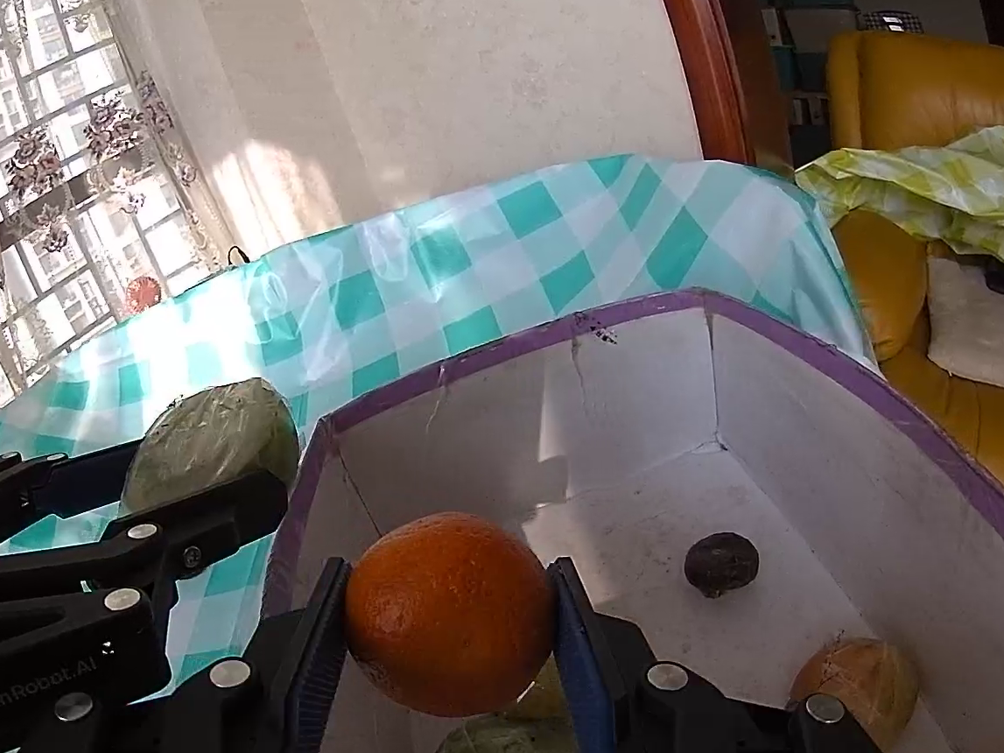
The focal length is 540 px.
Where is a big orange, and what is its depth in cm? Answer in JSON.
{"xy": [449, 603], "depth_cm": 9.8}
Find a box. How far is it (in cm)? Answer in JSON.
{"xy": [620, 433], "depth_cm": 33.6}
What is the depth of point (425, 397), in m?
0.308
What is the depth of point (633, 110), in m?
0.628
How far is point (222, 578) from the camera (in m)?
0.399
